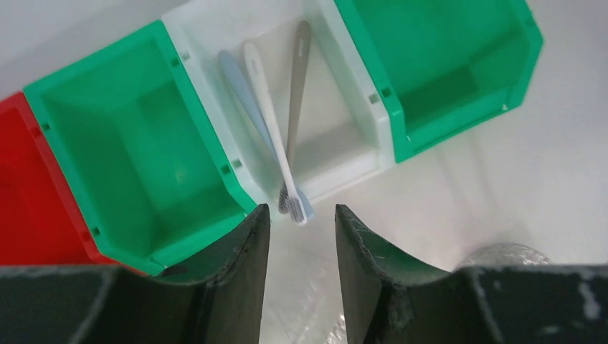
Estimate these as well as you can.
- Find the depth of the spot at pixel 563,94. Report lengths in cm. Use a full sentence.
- The range from the camera to the spot at pixel 563,94 is 29.2 cm.
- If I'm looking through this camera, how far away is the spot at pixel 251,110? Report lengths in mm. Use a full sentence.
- The camera sees the spot at pixel 251,110 at a depth of 279 mm.
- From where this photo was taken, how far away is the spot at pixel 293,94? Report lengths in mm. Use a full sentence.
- In this image, the depth of the spot at pixel 293,94 is roughly 292 mm.
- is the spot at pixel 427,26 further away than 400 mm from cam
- No
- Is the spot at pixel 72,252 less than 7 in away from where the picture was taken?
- No
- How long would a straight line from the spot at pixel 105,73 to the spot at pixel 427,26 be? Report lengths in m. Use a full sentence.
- Taking depth into account, the spot at pixel 105,73 and the spot at pixel 427,26 are 0.290 m apart.
